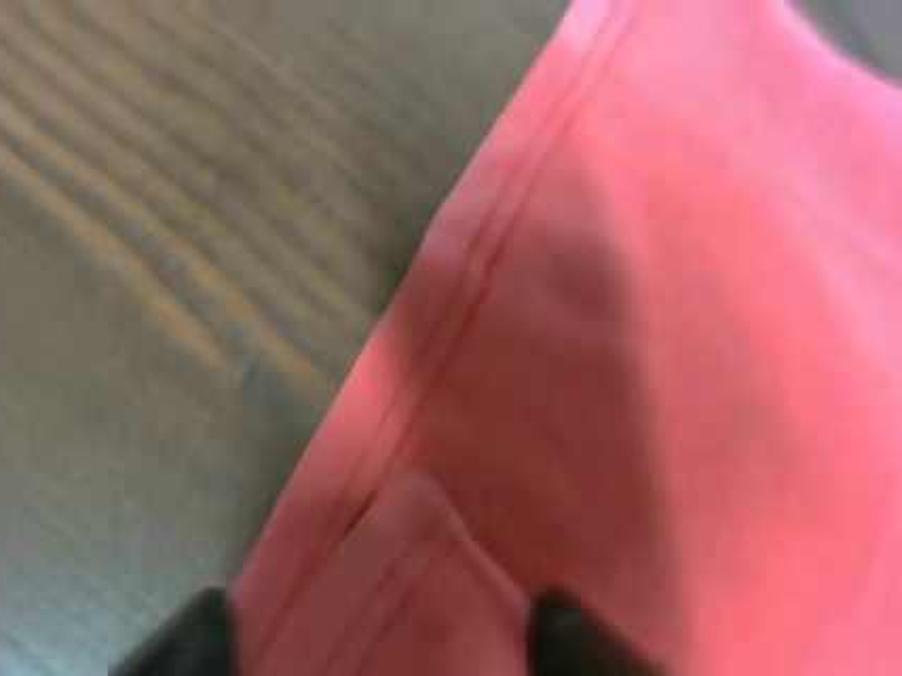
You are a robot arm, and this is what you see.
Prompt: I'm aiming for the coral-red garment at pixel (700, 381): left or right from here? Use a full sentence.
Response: Horizontally, the coral-red garment is offset from the gripper to the right.

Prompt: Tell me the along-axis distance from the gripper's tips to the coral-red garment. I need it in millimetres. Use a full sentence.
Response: The axial distance from the jaws to the coral-red garment is 100 millimetres.

